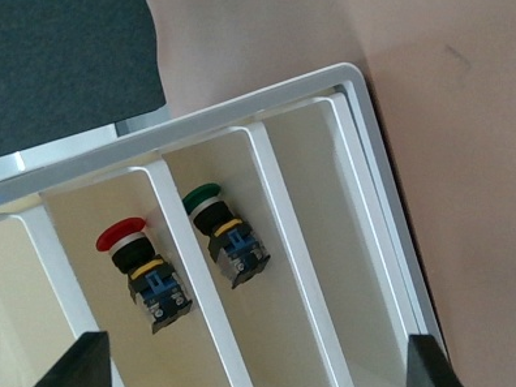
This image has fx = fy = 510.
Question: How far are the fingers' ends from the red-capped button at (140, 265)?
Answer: 8.2 inches

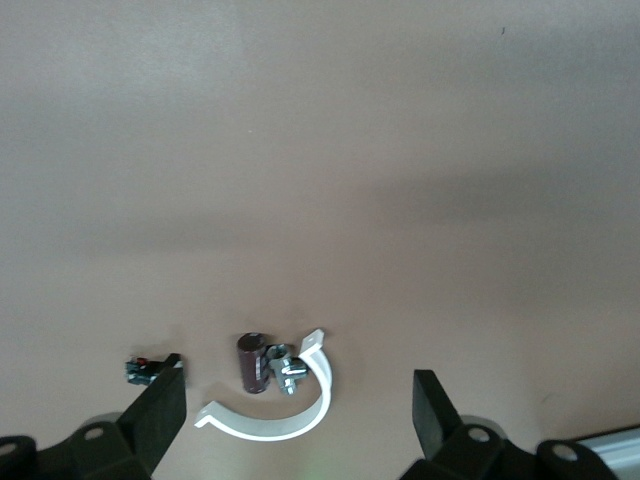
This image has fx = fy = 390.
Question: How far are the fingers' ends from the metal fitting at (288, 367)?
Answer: 10.1 inches

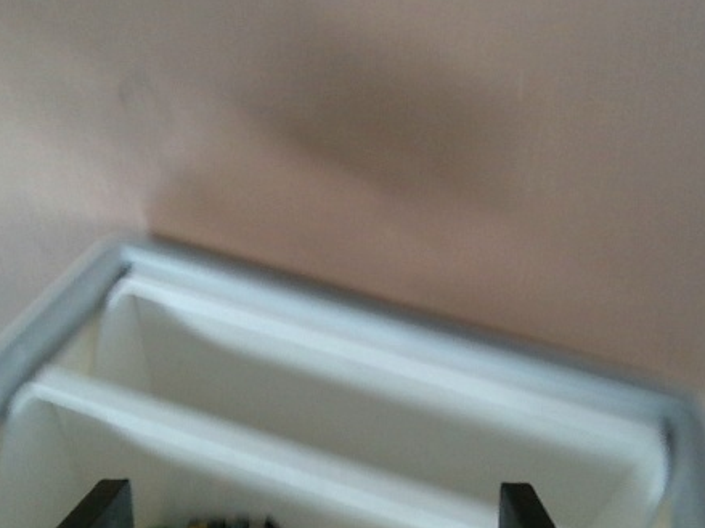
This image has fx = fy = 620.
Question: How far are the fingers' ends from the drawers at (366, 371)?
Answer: 5.0 inches

